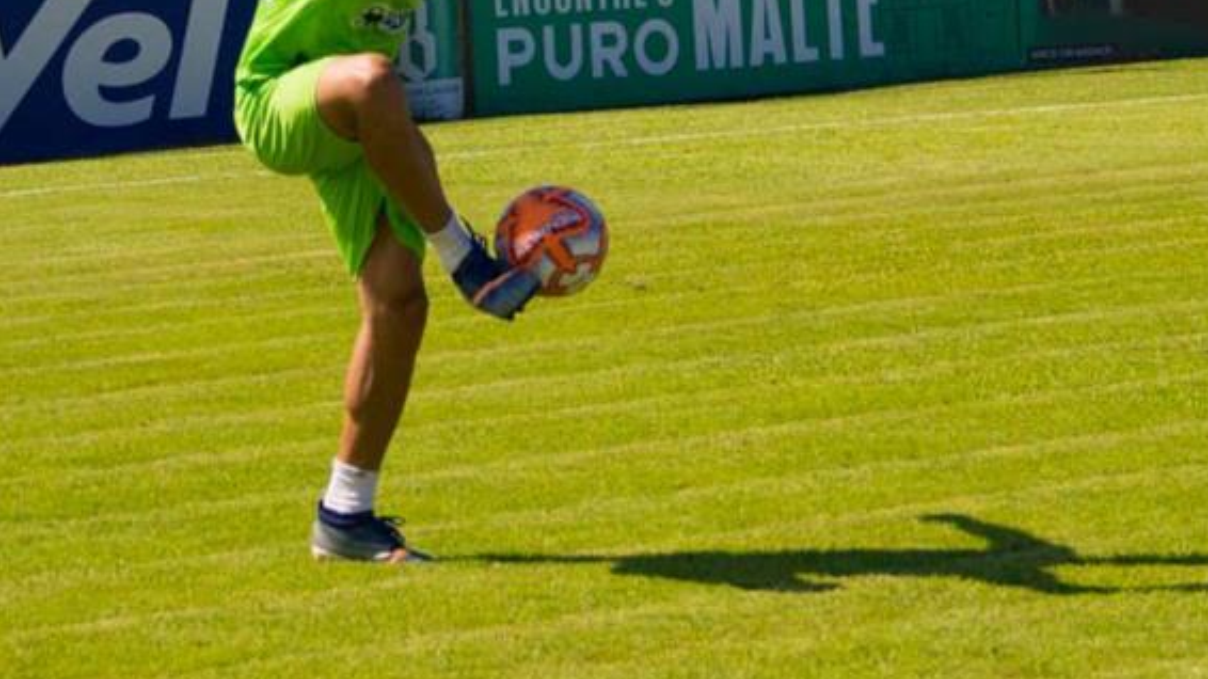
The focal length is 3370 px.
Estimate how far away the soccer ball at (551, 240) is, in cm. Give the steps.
Opposite edges: (493, 240), (609, 240)
Physical size ≈ 28.5 cm
Size in the image = 609 - 493 = 116 px
Distance from the camera = focal length · physical size / size in the image = 3370 · 28.5 / 116 = 828.0 cm
